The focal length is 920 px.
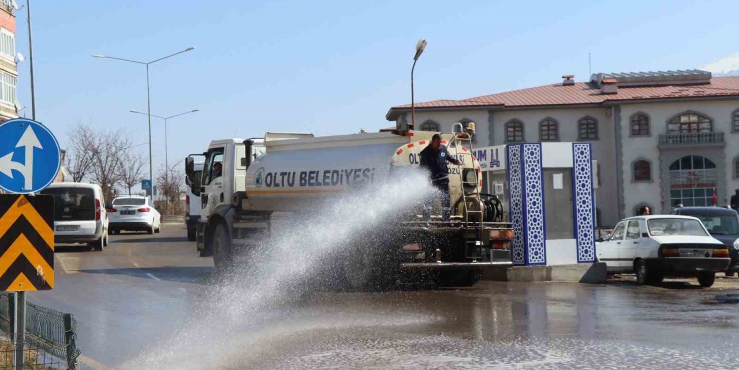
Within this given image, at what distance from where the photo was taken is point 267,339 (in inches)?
383

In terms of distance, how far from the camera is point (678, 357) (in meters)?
8.25

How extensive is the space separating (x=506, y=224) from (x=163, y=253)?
12.8 metres

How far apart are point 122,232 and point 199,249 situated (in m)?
23.7

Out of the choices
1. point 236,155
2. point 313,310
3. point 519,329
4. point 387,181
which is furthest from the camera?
point 236,155

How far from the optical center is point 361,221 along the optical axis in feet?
51.0

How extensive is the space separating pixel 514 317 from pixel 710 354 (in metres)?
3.45

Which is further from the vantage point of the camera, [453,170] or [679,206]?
[679,206]

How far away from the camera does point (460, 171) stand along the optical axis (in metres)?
16.3

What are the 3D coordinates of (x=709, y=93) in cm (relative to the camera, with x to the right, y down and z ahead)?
(2451, -659, 6638)

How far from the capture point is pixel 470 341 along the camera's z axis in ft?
30.9

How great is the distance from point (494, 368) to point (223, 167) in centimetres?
1338

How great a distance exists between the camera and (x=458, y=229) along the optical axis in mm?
15562

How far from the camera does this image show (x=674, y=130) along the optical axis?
66938 mm

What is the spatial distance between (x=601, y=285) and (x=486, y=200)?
3.21 m

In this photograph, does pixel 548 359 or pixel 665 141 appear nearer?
pixel 548 359

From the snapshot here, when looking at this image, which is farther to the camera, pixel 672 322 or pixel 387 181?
pixel 387 181

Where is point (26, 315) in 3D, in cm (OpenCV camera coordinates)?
(-370, 140, 995)

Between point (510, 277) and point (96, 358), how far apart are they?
34.2 feet

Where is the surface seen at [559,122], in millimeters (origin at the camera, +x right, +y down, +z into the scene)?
(13891, -4588, 67500)

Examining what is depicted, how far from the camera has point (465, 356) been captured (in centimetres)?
848

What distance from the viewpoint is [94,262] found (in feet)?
72.8

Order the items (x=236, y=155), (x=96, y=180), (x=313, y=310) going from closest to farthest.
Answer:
(x=313, y=310) → (x=236, y=155) → (x=96, y=180)
